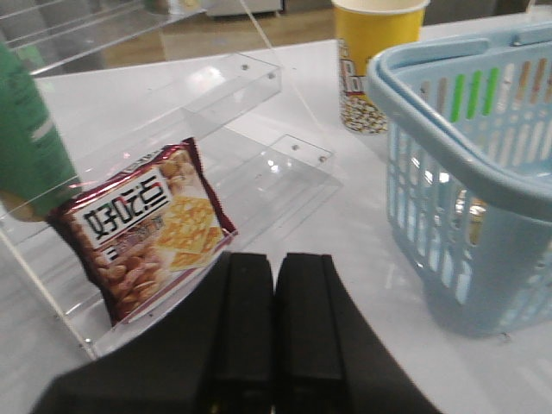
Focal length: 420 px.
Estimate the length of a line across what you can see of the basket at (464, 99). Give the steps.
Actual size ≈ 26.5 cm
Opposite edges: (458, 36), (458, 326)
Size in the image = 326 - 36 = 290 px
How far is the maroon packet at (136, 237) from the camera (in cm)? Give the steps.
Actual size ≈ 13.7 cm
Opposite edges: (84, 268), (214, 193)
Size in the image = √((214 - 84)² + (268 - 193)²) = 150 px
Distance from the camera = focal length · actual size / size in the image = 420 · 13.7 / 150 = 38.4 cm
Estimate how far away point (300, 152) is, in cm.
59.9
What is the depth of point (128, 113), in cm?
71.5
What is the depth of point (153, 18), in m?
0.46
